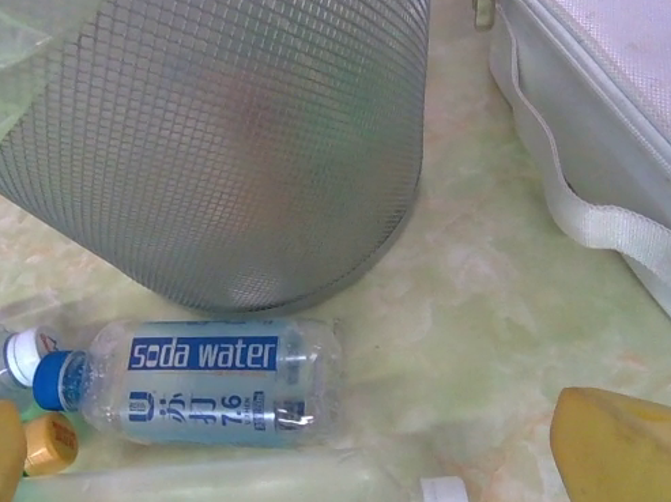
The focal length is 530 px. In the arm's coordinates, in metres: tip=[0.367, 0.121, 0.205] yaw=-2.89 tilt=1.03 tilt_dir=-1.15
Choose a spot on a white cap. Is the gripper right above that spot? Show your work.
White cap: pixel (445, 499)
Where the gripper would land: (384, 492)
Error right in the picture ≈ 0.022 m
Error up in the picture ≈ -0.003 m
Picture right, in the arm's axes = (cos(yaw), sin(yaw)) = (cos(-2.89), sin(-2.89)) = (-0.969, -0.249)
Picture up, in the arm's axes = (-sin(yaw), cos(yaw)) = (0.249, -0.969)
Move = error right × picture right + error up × picture up = 0.022 × (-0.969, -0.249) + (-0.003) × (0.249, -0.969) = (-0.022, -0.003) m
New position = tip + move = (0.367, 0.121) + (-0.022, -0.003) = (0.345, 0.118) m
Distance to move = √((-0.022)² + (-0.003)²) = 0.022 m
Lined up (within 0.02 m)? 0.022 ≥ 0.02, so no
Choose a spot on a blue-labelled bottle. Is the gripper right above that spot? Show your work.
Blue-labelled bottle: pixel (247, 382)
Where the gripper would land: (384, 492)
Error right in the picture ≈ -0.055 m
Error up in the picture ≈ 0.045 m
Picture right, in the arm's axes = (cos(yaw), sin(yaw)) = (cos(-2.89), sin(-2.89)) = (-0.969, -0.249)
Picture up, in the arm's axes = (-sin(yaw), cos(yaw)) = (0.249, -0.969)
Move = error right × picture right + error up × picture up = -0.055 × (-0.969, -0.249) + 0.045 × (0.249, -0.969) = (0.065, -0.030) m
New position = tip + move = (0.367, 0.121) + (0.065, -0.030) = (0.432, 0.091) m
Distance to move = √(0.065² + (-0.030)²) = 0.072 m
Lined up (within 0.02 m)? 0.072 ≥ 0.02, so no
